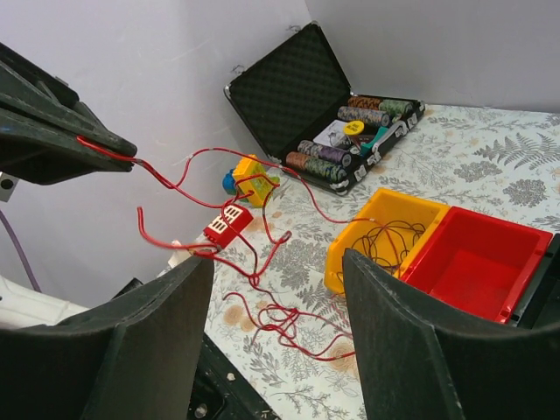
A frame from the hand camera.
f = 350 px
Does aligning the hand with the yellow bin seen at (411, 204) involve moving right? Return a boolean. True
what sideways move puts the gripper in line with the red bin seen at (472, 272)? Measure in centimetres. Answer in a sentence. I need to move sideways to line up with the red bin seen at (472, 272), and the move is 27 cm right.
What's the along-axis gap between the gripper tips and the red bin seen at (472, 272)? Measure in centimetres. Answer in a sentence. Along the tool axis, the red bin seen at (472, 272) sits beyond the tool tip by 17 cm.
